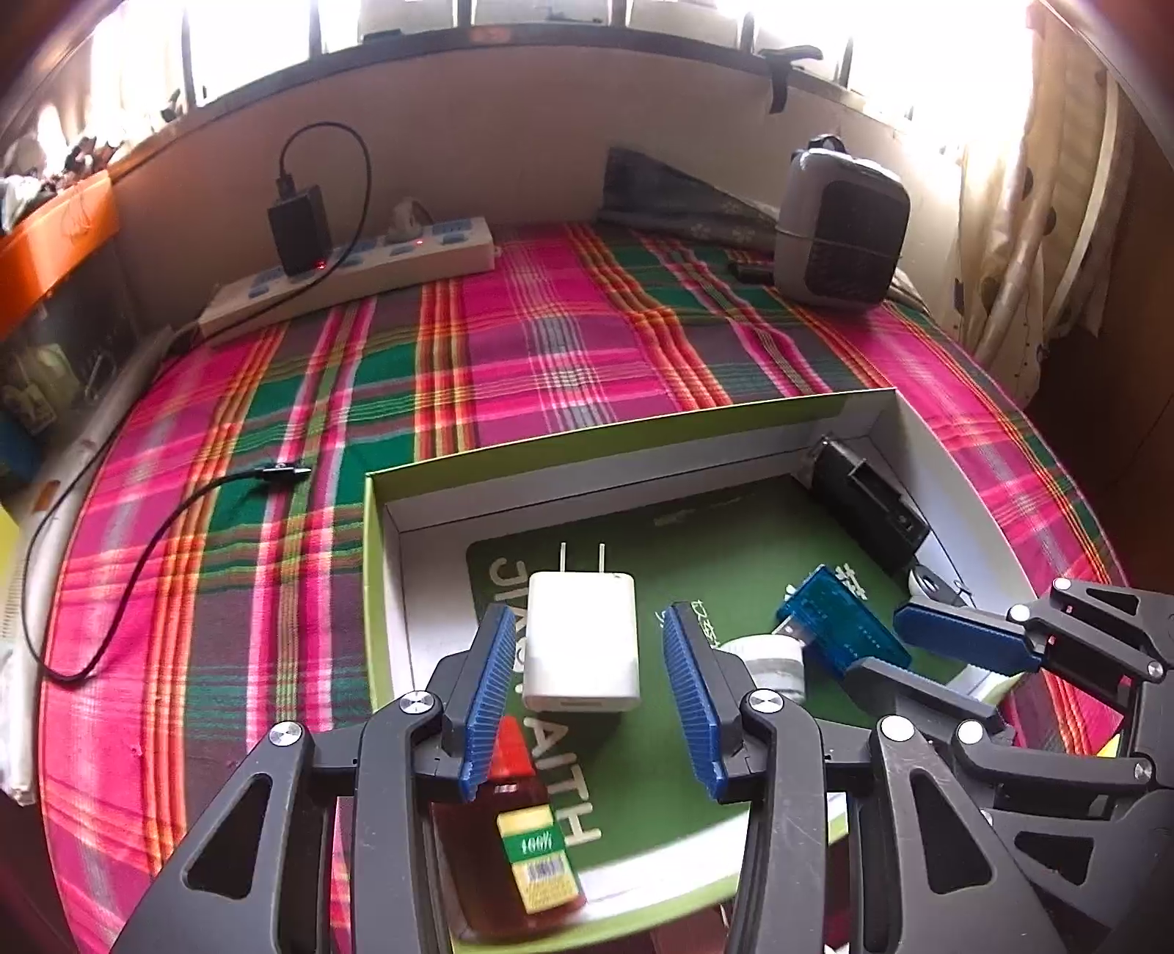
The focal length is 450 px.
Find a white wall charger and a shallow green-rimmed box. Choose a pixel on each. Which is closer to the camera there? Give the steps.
White wall charger: pixel (580, 617), depth ≈ 12.7 cm
Shallow green-rimmed box: pixel (425, 511), depth ≈ 15.8 cm
Depths: 12.7 < 15.8
Closer to the camera: white wall charger
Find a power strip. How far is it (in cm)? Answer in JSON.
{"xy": [458, 246], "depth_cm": 29.0}
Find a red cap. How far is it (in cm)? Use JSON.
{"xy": [511, 753], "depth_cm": 9.8}
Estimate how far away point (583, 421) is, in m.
0.208
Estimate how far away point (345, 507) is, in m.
0.171
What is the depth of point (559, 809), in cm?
10.8
